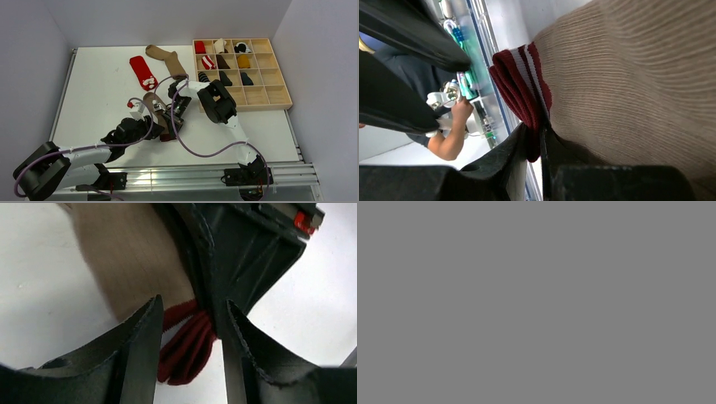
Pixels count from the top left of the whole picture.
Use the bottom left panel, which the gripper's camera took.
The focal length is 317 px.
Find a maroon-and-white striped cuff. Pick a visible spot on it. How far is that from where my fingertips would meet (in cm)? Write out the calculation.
Where the fingertips would meet: at (190, 304), depth ≈ 14.9 cm
Maroon-and-white striped cuff: at (185, 349), depth ≈ 19.2 cm
Forward = object depth - fingertip depth = 19.2 - 14.9 = 4.3 cm
Right of the fingertips ≈ -0.5 cm
Down from the fingertips ≈ 3.2 cm
Straight-line distance = sqrt(forward^2 + right^2 + down^2) = sqrt(4.3^2 + (-0.5)^2 + 3.2^2) = 5.4 cm
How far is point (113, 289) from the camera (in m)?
0.183
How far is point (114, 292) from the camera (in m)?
0.184
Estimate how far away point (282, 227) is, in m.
0.171
